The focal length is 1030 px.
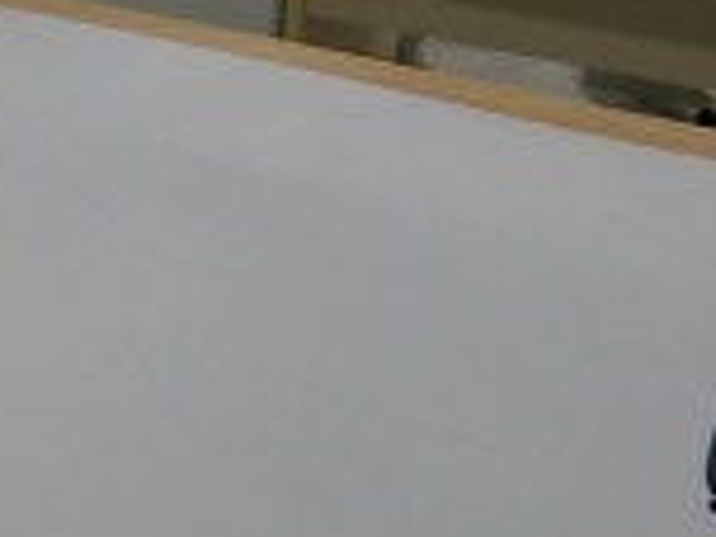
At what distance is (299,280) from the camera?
1.042 ft

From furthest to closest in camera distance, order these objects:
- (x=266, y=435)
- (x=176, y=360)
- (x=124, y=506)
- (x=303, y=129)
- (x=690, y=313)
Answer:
1. (x=303, y=129)
2. (x=690, y=313)
3. (x=176, y=360)
4. (x=266, y=435)
5. (x=124, y=506)

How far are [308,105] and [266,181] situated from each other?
80 mm

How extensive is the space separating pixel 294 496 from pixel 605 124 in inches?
13.01

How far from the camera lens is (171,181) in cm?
36.4

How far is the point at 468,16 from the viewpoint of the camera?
5.006ft

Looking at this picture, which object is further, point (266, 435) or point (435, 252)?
point (435, 252)

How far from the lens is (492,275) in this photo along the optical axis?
33.6cm

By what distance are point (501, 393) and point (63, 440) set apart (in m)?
0.115

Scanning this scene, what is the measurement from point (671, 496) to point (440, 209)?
0.143 metres

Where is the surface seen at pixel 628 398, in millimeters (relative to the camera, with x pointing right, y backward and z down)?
(68, -289, 33)

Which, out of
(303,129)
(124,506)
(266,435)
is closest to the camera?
(124,506)

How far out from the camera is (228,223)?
341 mm

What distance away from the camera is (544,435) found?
0.268 metres

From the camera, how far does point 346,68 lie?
54.2cm

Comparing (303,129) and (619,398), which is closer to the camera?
(619,398)

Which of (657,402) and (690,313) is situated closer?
(657,402)

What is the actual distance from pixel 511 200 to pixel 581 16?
45.72 inches

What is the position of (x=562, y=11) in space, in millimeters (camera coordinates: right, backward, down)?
(270, -1481, -353)

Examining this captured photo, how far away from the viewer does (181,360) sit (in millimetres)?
271

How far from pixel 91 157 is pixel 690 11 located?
3.966ft

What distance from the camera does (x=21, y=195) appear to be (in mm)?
340

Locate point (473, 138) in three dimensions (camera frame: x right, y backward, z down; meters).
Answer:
(0.044, -0.432, -0.053)
